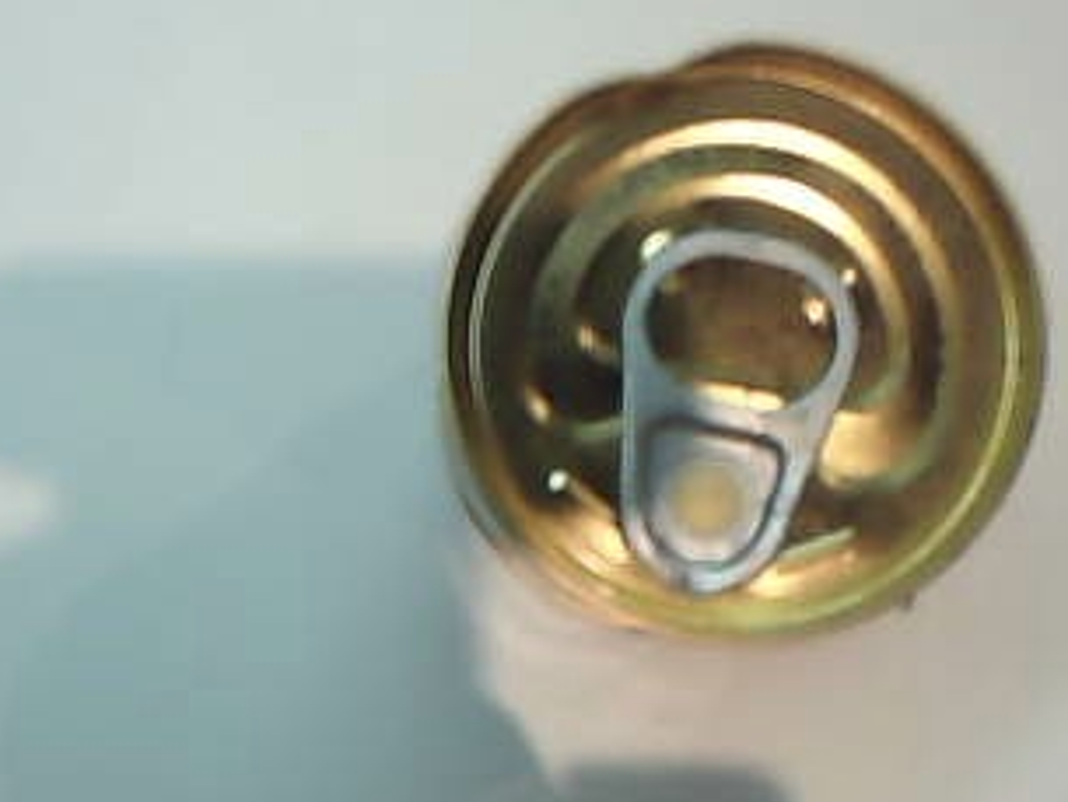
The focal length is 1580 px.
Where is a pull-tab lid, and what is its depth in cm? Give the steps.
Pixel: (744, 323)
Opposite edges: (449, 341), (1041, 341)
Size in the image = 1041 - 449 = 592 px
True size: about 5.1 cm
Distance = focal length * true size / size in the image = 1580 * 5.1 / 592 = 13.6 cm
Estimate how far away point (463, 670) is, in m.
0.21
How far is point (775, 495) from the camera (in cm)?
14.0
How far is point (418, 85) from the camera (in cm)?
21.1
